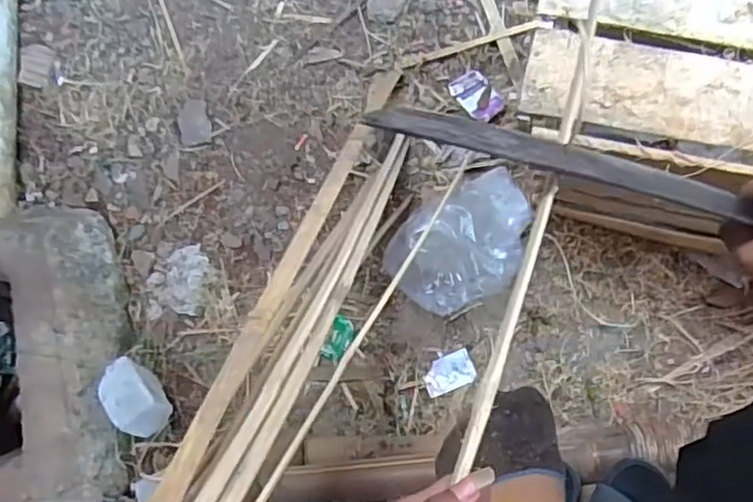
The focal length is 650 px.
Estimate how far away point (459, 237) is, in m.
1.027
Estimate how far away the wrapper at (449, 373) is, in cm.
112.4
